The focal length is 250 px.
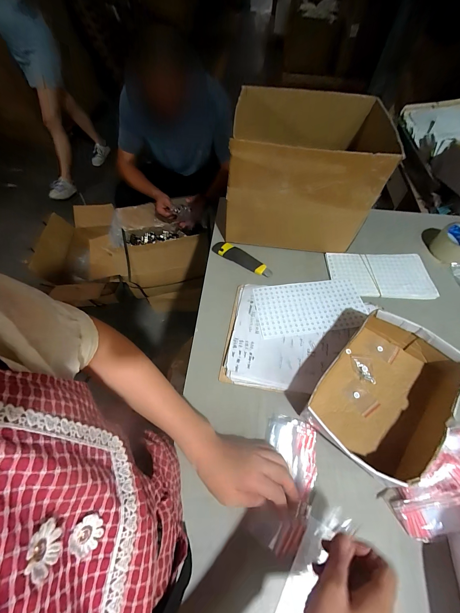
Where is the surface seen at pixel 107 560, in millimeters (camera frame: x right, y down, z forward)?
(-92, 193, 191)

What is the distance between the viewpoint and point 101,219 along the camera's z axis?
1.577 meters

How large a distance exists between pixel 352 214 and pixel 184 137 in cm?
98.4

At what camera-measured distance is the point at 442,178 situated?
76.0 centimetres

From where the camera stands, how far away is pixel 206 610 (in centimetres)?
32.8

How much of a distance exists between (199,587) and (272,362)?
33.0 centimetres

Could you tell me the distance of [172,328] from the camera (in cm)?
136.8

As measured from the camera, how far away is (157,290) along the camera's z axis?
3.766 feet

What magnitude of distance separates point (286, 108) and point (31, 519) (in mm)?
754

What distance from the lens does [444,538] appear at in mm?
347

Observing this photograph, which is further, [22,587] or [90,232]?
[90,232]

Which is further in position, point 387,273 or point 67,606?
point 387,273

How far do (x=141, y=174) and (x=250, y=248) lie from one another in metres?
1.038

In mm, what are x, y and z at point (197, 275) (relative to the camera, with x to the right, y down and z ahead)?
(-132, -127, 1033)

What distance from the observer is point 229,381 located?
0.463 meters

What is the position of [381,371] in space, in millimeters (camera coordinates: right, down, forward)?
(276, 118, 461)

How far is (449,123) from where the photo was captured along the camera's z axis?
821 mm

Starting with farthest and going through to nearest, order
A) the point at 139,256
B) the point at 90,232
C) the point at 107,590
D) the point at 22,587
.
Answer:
1. the point at 90,232
2. the point at 139,256
3. the point at 107,590
4. the point at 22,587

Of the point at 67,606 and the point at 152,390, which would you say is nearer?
the point at 67,606

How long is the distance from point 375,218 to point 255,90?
1.347 ft

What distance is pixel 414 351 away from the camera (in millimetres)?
462

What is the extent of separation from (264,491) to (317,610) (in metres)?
0.121

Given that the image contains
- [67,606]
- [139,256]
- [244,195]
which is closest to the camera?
[67,606]
